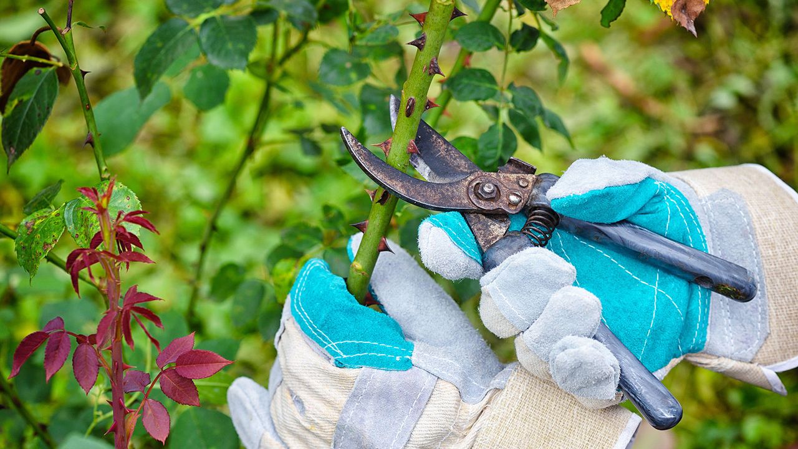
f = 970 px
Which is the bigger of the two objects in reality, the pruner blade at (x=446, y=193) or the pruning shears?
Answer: the pruning shears
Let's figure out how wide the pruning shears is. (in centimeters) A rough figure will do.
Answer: 5cm
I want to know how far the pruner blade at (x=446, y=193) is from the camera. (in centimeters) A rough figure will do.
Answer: 45cm
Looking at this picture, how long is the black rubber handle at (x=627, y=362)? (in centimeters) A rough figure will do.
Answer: 11cm
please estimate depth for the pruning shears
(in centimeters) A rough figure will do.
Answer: 45cm
